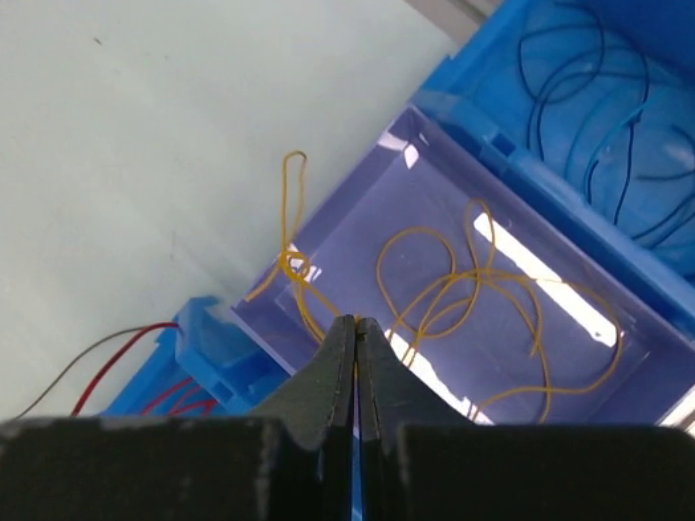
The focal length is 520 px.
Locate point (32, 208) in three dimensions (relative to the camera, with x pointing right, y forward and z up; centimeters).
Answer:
(-25.8, 42.9, 4.2)

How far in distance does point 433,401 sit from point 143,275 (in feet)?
1.203

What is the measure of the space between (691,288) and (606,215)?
0.118 metres

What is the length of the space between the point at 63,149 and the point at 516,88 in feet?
1.167

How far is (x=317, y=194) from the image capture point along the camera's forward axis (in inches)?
15.18

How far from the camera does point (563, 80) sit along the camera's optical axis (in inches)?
13.79

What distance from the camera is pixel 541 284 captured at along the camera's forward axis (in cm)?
35.0

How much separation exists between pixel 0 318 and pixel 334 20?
14.23 inches

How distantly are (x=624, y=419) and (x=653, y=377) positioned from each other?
0.032 m

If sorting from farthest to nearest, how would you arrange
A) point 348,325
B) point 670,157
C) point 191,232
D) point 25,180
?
point 25,180
point 191,232
point 670,157
point 348,325

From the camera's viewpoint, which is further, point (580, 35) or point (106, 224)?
point (106, 224)

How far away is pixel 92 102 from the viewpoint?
16.60 inches

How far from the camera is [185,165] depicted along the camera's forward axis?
0.405m

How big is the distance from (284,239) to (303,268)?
3.0 cm

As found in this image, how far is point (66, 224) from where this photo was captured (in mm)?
423

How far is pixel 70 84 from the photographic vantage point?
0.426 m

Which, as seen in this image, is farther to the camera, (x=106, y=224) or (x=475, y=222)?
(x=106, y=224)

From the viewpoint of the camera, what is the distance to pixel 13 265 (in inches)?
16.97

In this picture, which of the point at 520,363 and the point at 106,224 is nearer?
the point at 520,363

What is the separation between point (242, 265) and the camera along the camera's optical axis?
39.5 centimetres

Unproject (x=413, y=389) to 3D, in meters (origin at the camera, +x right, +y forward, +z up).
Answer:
(0.012, 0.092, -0.023)

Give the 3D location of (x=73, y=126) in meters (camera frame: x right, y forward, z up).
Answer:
(-0.221, 0.424, 0.108)

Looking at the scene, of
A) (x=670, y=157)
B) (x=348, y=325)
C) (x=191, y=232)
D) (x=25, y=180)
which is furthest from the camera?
(x=25, y=180)
